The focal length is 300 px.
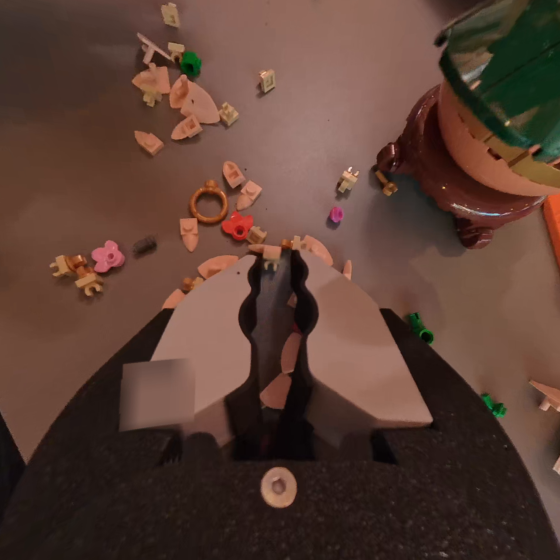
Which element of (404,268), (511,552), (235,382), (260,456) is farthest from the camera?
(404,268)

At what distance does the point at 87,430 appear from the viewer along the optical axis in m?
0.061

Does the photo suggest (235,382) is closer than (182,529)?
No

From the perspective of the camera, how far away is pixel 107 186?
0.146 metres

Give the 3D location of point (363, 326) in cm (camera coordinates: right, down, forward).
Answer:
(2.4, 1.4, 8.7)

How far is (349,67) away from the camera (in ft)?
0.574

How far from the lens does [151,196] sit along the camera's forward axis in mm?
148

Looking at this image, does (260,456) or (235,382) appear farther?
(260,456)

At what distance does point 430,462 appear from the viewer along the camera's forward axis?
0.184 feet

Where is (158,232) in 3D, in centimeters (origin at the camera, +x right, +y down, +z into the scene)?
(-5.9, -2.3, 14.5)

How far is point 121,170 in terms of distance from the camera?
0.488 ft

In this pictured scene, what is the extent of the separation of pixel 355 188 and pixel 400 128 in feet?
0.158

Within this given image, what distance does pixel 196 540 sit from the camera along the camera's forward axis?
4.3 cm

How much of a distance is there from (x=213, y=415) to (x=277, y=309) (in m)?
0.081

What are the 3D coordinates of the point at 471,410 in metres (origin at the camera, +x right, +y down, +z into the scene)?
(0.042, 0.029, 0.065)

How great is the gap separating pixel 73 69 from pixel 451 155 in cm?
19.2

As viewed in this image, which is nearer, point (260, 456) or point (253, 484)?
point (253, 484)

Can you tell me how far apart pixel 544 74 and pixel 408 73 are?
16.4 cm

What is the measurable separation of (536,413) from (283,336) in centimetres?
13.1

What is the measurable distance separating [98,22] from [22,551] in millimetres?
224

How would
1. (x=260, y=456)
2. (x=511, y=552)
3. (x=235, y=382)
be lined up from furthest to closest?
(x=260, y=456) > (x=235, y=382) > (x=511, y=552)

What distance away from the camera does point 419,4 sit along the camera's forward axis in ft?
0.622

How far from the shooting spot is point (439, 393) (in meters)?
0.069
